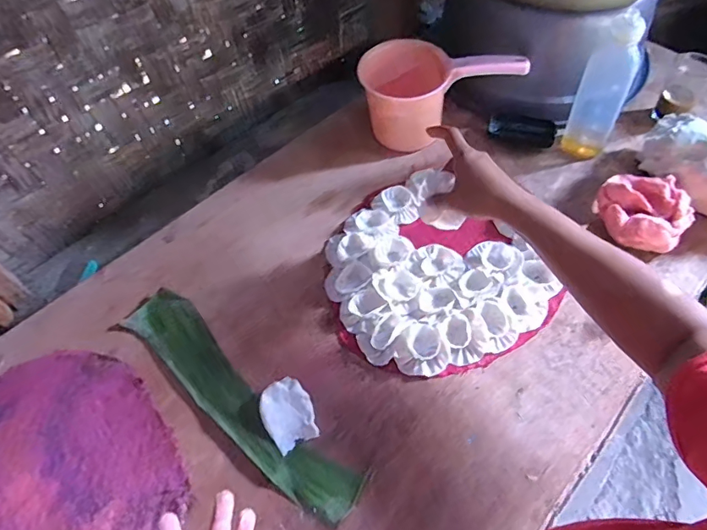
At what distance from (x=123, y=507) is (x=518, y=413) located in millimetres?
440

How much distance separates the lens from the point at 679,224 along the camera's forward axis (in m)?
0.58

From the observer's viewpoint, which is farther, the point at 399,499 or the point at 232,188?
the point at 232,188

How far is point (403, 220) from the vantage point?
71.1 centimetres

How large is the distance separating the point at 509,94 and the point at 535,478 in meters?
0.61

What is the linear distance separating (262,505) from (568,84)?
0.75 meters

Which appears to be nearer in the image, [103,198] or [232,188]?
[232,188]

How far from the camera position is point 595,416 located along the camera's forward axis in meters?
0.52

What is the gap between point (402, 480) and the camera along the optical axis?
505 millimetres

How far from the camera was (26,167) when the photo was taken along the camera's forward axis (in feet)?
2.47

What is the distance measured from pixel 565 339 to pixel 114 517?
21.46 inches

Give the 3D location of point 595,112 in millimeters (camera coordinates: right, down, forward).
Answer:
(380, -238, 702)

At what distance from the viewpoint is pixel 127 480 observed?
0.54 m

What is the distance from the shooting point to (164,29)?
0.77m

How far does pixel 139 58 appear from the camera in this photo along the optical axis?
2.524 ft

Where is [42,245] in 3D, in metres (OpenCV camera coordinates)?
(-0.491, -0.030, 0.835)

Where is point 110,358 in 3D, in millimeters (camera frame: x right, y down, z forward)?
(-293, 116, 624)

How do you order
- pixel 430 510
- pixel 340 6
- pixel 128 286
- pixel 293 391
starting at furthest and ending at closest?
1. pixel 340 6
2. pixel 128 286
3. pixel 293 391
4. pixel 430 510

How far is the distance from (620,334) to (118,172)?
799mm

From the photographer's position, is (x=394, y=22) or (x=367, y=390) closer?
(x=367, y=390)

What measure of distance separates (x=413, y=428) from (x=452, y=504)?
0.09m

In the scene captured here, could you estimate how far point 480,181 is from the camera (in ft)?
1.67

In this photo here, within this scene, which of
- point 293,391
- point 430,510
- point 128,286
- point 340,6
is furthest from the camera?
point 340,6
